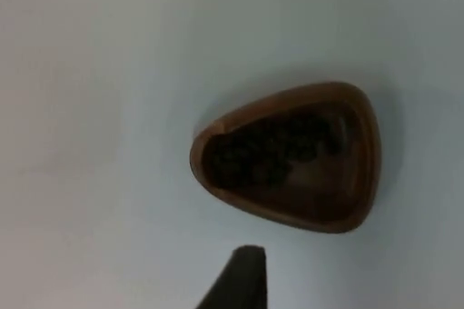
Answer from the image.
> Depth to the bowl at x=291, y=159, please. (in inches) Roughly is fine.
12 inches or so.
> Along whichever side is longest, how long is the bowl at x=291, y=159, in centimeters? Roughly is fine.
10 centimeters or so.
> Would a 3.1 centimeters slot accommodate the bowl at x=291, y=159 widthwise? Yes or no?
no
